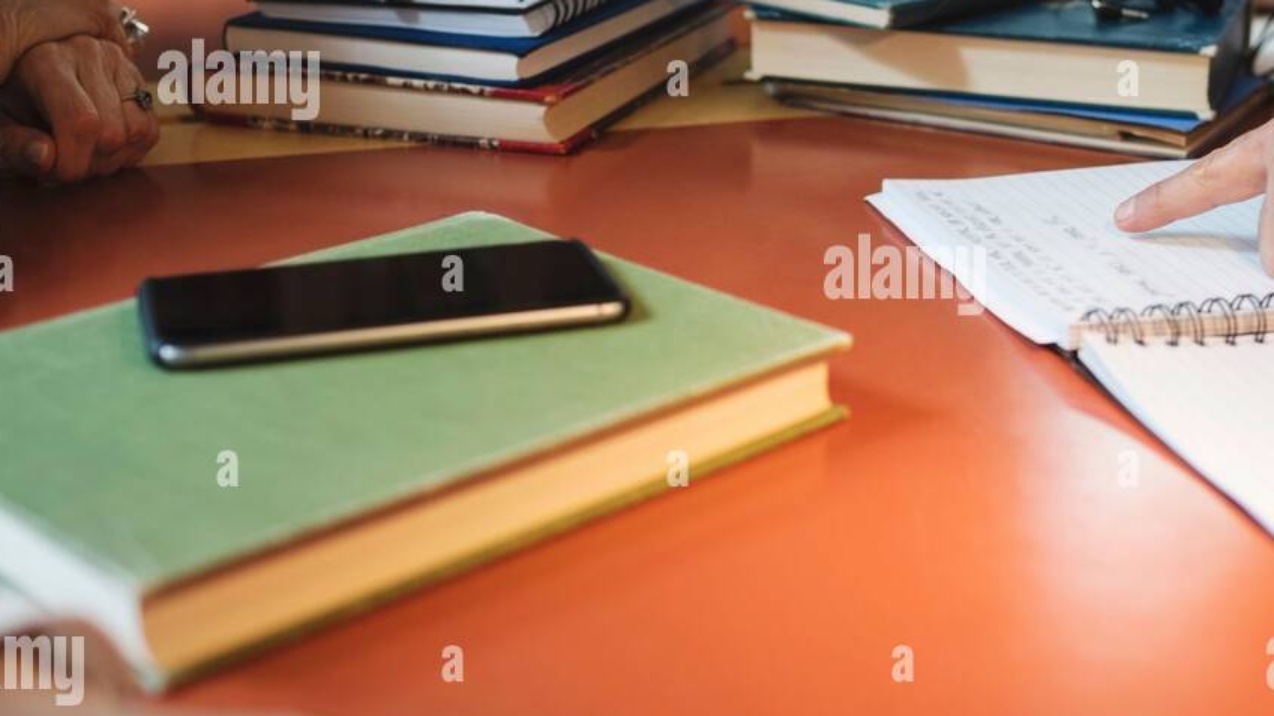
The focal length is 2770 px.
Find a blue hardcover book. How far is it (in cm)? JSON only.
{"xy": [1028, 54], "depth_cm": 114.9}
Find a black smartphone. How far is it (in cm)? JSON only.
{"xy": [372, 303], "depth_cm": 86.0}
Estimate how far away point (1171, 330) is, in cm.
93.3
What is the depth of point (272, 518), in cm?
76.3
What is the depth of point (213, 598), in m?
0.756
